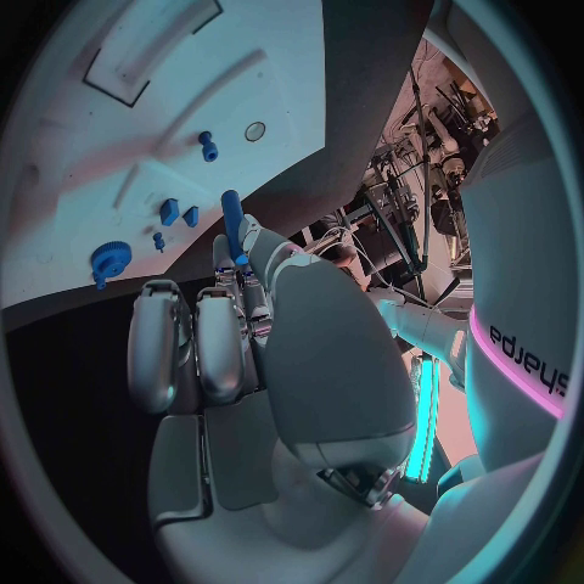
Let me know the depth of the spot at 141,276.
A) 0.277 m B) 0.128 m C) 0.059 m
A
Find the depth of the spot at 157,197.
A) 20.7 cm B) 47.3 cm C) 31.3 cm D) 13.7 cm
D
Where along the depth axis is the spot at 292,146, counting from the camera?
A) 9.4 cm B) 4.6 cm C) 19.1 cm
C
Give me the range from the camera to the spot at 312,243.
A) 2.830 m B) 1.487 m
B
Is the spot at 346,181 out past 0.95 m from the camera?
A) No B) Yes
A
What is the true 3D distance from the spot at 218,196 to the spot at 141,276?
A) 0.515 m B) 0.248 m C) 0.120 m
B
